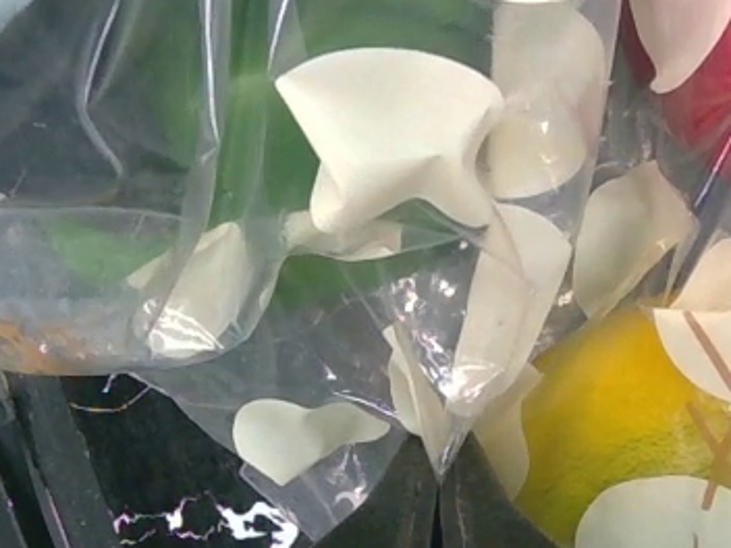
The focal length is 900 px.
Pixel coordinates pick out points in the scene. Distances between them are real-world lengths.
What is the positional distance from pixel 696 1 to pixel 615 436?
0.062 meters

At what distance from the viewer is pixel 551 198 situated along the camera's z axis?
0.119 meters

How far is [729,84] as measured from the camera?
127 millimetres

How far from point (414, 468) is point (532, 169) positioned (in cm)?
4.3

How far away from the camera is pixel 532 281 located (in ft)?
0.400

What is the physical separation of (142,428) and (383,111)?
0.164m

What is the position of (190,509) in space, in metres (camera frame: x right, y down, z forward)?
(-0.047, 0.064, 0.246)

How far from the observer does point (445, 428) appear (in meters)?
0.126

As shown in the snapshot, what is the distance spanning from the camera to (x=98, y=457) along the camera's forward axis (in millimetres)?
258

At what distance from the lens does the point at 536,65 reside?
0.111 meters

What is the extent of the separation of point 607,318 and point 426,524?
0.153 ft

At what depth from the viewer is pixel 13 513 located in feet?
0.905

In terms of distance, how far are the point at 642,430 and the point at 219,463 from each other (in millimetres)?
144

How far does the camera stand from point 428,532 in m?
0.099

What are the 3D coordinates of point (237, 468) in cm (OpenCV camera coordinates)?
(-3.3, 5.1, 23.8)

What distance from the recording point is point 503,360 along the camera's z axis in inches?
4.85

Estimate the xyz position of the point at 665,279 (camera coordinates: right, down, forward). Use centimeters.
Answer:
(4.6, 0.1, 13.3)
